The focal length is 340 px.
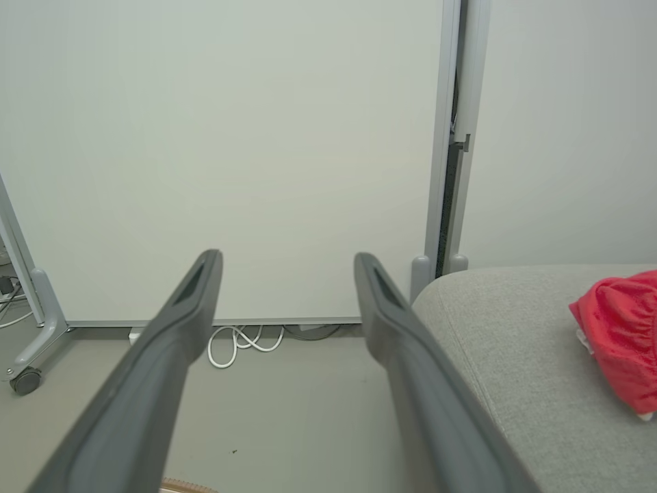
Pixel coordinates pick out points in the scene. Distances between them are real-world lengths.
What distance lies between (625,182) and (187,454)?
1016 millimetres

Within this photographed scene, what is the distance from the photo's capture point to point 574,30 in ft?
1.971

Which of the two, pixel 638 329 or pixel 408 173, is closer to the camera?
pixel 638 329

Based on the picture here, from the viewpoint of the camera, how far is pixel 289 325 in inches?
37.08

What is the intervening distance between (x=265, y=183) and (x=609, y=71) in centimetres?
66.9

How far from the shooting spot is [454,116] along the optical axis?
677 millimetres

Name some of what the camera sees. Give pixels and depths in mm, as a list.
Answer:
- light-grey seat [512, 357]: 339 mm
- plain red shorts [642, 342]: 254 mm

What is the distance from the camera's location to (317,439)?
2.092 feet

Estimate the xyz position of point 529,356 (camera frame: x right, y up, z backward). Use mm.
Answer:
(188, -104, -333)

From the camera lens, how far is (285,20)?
23.04 inches

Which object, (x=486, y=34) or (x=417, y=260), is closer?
(x=486, y=34)

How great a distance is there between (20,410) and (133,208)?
1.750 feet

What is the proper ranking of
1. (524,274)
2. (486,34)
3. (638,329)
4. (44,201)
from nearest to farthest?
(638,329) < (524,274) < (486,34) < (44,201)

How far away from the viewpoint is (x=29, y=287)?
3.030 ft

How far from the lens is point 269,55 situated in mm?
608

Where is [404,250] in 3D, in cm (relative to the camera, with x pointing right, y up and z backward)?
(16.8, -0.9, -78.1)

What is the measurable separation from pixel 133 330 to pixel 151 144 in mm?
538

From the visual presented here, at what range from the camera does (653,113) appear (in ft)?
2.161
